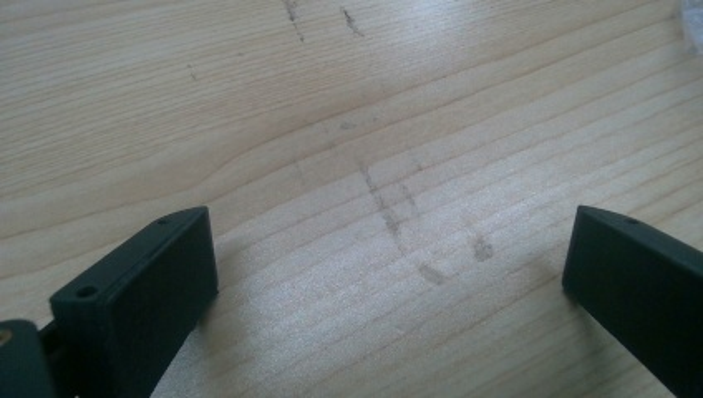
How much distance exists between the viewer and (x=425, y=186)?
0.117 metres

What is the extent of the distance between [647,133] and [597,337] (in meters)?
0.076

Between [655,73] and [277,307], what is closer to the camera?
[277,307]

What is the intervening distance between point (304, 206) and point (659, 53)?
149mm

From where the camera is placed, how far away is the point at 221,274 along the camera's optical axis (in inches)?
4.15

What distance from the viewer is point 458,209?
11.4 cm

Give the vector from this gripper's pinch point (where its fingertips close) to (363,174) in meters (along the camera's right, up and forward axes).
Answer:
(-0.006, 0.015, 0.005)

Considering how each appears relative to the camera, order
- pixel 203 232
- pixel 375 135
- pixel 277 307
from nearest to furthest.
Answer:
1. pixel 203 232
2. pixel 277 307
3. pixel 375 135

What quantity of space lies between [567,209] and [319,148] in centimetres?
8.3

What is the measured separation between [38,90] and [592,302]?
0.613 feet

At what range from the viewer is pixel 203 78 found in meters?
0.132

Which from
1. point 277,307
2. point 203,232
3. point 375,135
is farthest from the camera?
point 375,135

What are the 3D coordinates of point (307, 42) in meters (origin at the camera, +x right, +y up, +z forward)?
(-0.017, 0.061, 0.140)

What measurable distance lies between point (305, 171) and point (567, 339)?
91 mm

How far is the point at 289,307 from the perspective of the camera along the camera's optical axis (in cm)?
10.2

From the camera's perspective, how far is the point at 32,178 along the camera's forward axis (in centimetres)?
11.5

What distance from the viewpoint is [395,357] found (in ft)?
0.316

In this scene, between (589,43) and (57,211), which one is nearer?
(57,211)

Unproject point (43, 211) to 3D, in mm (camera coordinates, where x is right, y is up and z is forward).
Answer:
(-96, -4, 111)

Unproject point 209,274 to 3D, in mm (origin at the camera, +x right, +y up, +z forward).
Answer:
(-33, -18, 85)

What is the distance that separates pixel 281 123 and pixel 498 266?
8.5 cm

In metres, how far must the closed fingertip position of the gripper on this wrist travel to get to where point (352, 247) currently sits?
0.013

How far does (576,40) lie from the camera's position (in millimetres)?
141

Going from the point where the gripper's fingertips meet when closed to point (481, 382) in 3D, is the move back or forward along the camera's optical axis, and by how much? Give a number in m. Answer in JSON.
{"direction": "back", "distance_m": 0.020}

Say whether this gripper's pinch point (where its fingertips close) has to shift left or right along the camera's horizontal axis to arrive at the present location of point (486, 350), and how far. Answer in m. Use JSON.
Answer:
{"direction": "right", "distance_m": 0.027}

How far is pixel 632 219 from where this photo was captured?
0.078 metres
